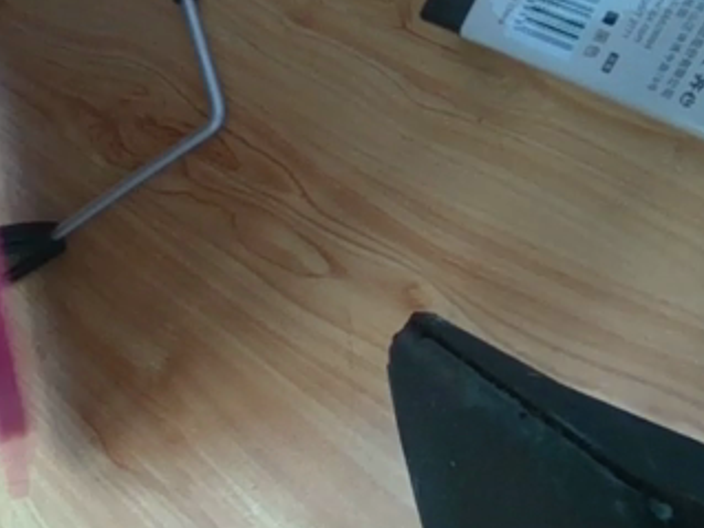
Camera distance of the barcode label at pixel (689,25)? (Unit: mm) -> 230mm
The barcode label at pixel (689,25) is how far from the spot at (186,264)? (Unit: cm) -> 18.3cm
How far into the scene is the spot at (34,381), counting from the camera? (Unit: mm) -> 398mm
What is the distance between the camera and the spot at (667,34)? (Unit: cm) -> 23.2cm
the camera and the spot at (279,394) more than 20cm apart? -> yes
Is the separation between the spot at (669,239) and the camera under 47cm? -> yes
